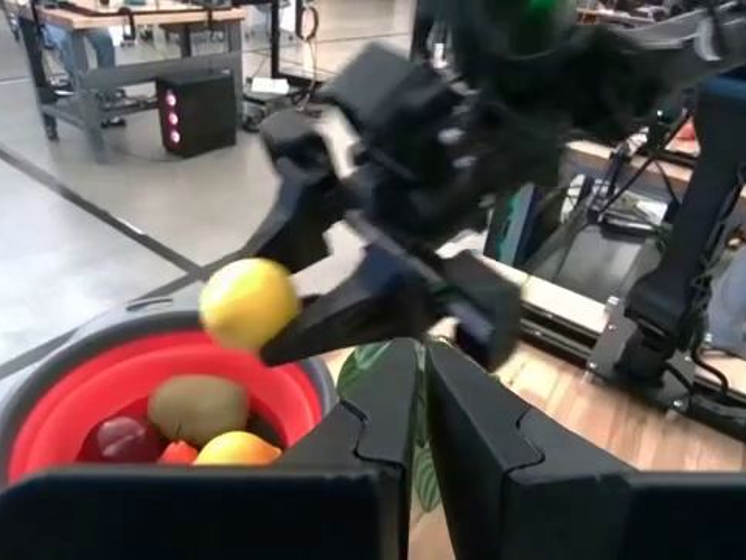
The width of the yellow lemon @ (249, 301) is 0.044m.
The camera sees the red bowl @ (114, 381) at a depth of 0.356m.
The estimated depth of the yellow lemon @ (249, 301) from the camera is 0.216m.
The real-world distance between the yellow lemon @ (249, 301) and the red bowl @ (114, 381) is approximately 0.202m.
